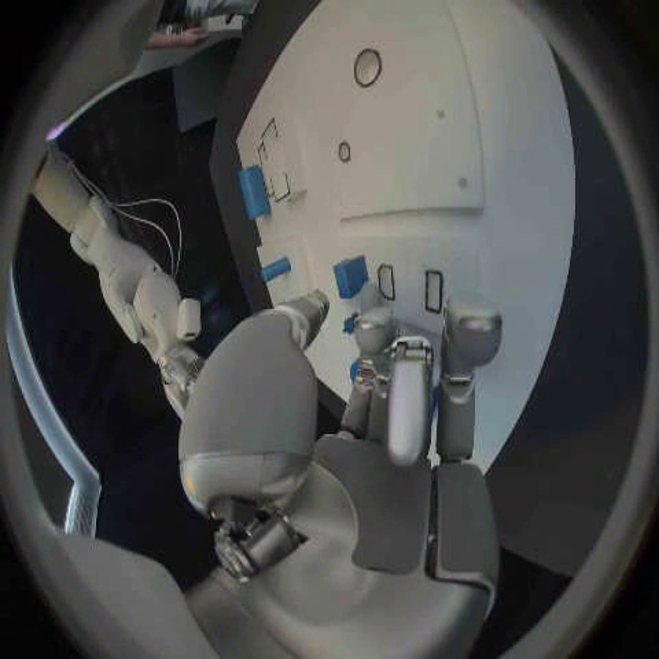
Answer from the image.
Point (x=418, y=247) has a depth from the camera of 11 cm.
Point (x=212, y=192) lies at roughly 48 cm from the camera.
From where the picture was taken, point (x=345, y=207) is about 14 cm away.
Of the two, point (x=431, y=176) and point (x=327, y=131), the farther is point (x=327, y=131).
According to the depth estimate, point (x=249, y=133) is 20 cm from the camera.
